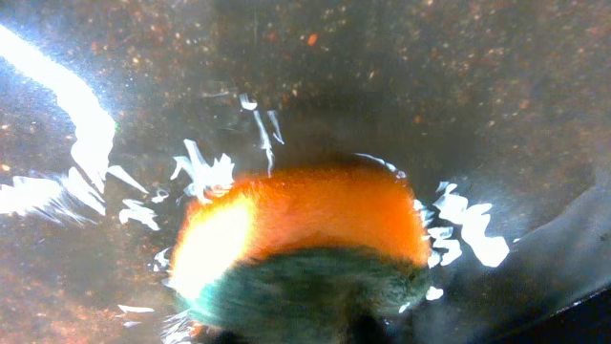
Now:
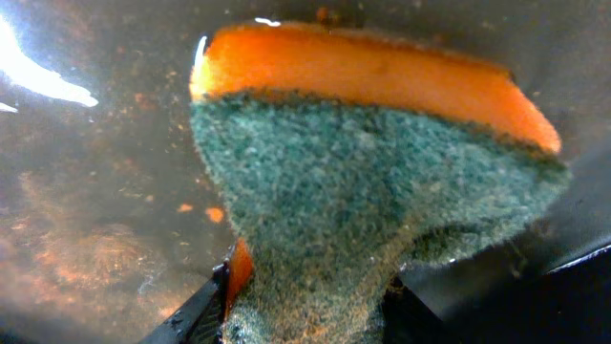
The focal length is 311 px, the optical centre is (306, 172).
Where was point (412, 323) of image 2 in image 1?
on the gripper
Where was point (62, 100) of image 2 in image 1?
[80, 206]
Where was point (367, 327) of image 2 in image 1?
out of view
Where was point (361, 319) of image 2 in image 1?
out of view
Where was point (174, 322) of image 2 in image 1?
on the gripper
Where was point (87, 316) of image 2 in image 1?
out of view
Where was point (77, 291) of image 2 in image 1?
out of view
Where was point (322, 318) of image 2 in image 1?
out of view
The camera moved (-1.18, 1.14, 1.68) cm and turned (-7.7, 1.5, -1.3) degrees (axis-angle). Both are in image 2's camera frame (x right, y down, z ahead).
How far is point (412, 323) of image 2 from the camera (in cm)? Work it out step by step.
Match in image 1: it moves with the camera, so can't triangulate
Depth ≈ 6.2 cm
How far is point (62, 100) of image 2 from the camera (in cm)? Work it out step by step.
Match in image 1: (80, 206)
Lens distortion: small
Without the rotation = (80, 206) rotated by (7.7, -1.5, 1.3) degrees = (68, 159)
Shift in y = 159 − 100 = 59 px
Pixels from centre = 159 − 172 = -13 px
Depth = (focal length × move down − pixels from centre × move ahead) ÷ shift = (311 × 1.14 − (-13) × 1.68) ÷ 59 = (354.54 − (-21.84)) ÷ 59 = 376.38 ÷ 59 = 6.4 cm
